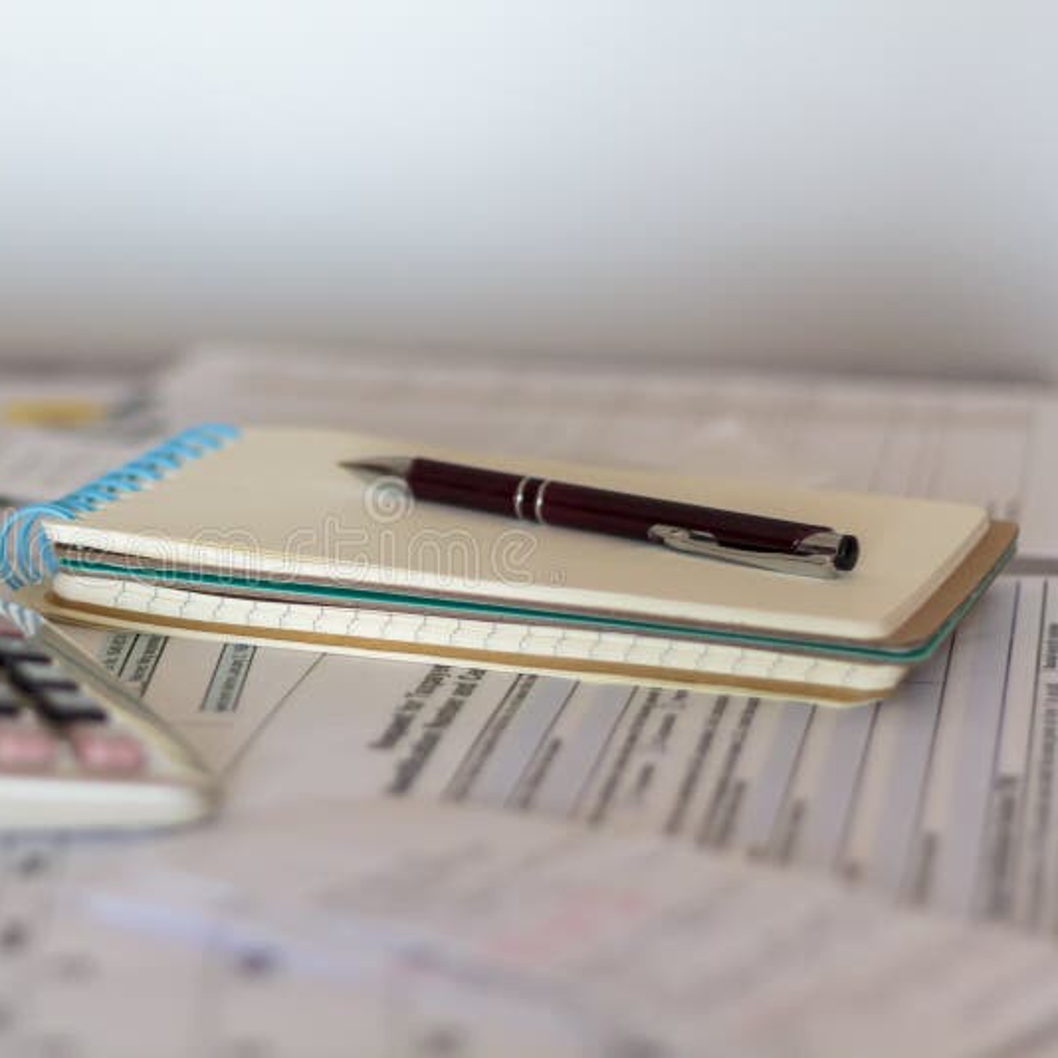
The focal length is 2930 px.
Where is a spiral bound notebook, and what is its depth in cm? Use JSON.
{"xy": [498, 569], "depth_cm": 64.1}
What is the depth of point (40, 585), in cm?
68.5
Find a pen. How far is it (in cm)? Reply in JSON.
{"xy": [627, 516], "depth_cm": 66.3}
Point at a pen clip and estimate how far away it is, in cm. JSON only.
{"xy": [745, 555], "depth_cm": 64.6}
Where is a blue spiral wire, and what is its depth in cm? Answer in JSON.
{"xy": [94, 496], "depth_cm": 68.6}
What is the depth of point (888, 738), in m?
0.599
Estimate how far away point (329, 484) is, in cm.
70.9
